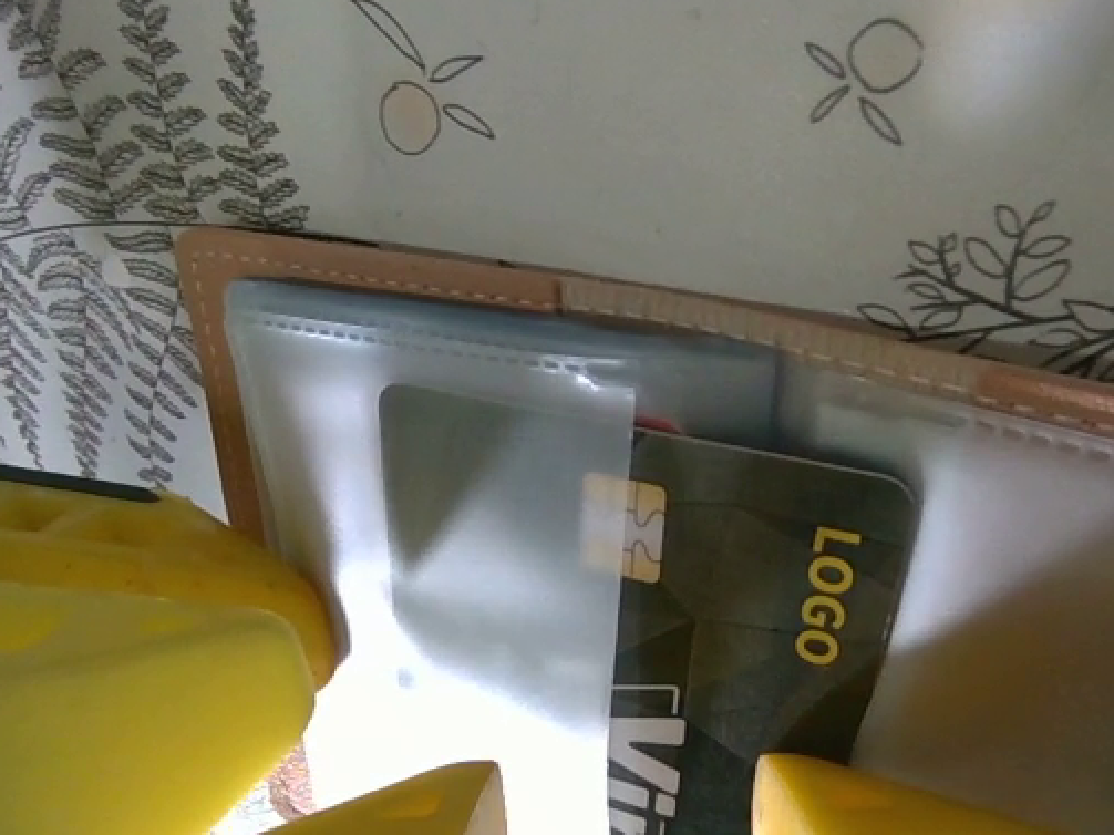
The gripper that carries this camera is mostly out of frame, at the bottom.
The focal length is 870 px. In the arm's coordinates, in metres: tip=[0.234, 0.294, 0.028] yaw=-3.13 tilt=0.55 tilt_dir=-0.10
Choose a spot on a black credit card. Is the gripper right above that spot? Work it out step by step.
Black credit card: pixel (796, 583)
Spot straight below the gripper: (681, 743)
Offset right in the picture ≈ 0.012 m
Offset up in the picture ≈ 0.025 m
Picture right, in the arm's axes = (cos(yaw), sin(yaw)) = (cos(-3.13), sin(-3.13)) = (-1.000, -0.012)
Picture up, in the arm's axes = (-sin(yaw), cos(yaw)) = (0.012, -1.000)
Move = offset right × picture right + offset up × picture up = 0.012 × (-1.000, -0.012) + 0.025 × (0.012, -1.000) = (-0.012, -0.025) m
Goal = tip + move = (0.234, 0.294) + (-0.012, -0.025) = (0.222, 0.269) m
Length of the move = √((-0.012)² + (-0.025)²) = 0.028 m
Lined up (within 0.02 m)? 0.028 ≥ 0.02, so no
